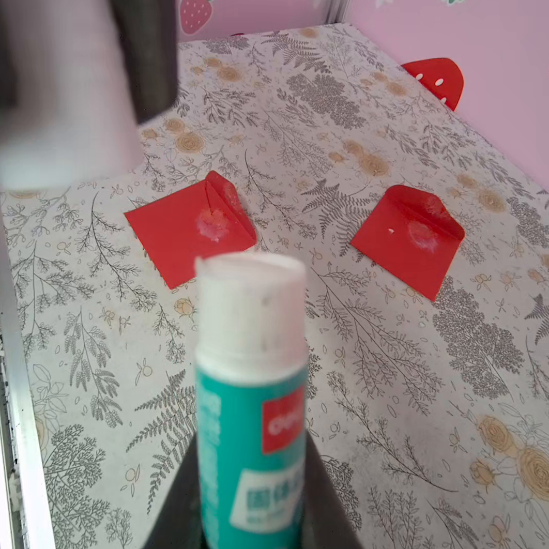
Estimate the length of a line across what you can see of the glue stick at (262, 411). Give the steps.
True size ≈ 1.8 cm
Edge pixels: (197, 411), (304, 411)
Size in pixels = 304 − 197 = 107 px
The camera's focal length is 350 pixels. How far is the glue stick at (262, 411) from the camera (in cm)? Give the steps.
Depth = focal length × true size / size in pixels = 350 × 1.8 / 107 = 5.9 cm
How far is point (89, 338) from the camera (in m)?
0.294
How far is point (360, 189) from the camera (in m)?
0.460
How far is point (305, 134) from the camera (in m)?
0.510
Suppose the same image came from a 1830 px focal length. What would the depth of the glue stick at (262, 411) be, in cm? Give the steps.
Depth = focal length × true size / size in pixels = 1830 × 1.8 / 107 = 30.8 cm
